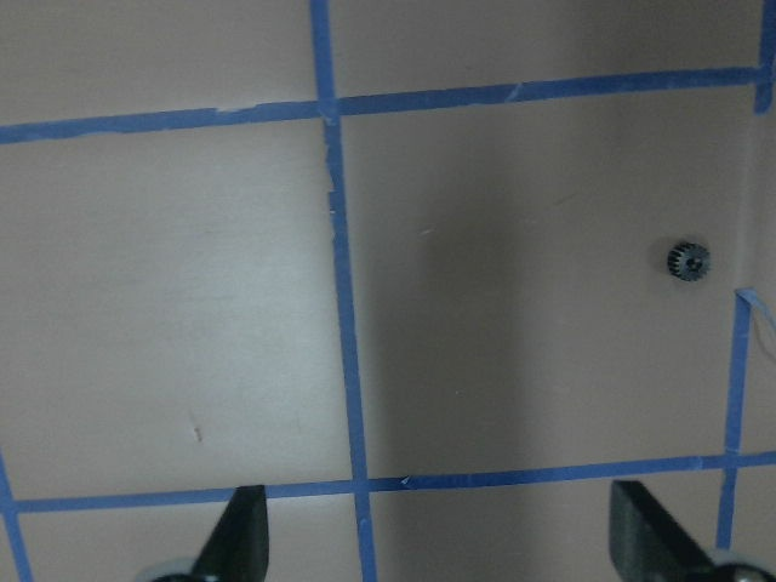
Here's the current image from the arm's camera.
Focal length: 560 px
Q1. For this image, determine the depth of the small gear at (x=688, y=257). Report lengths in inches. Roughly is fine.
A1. Its depth is about 13 in.

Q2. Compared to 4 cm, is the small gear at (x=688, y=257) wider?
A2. no

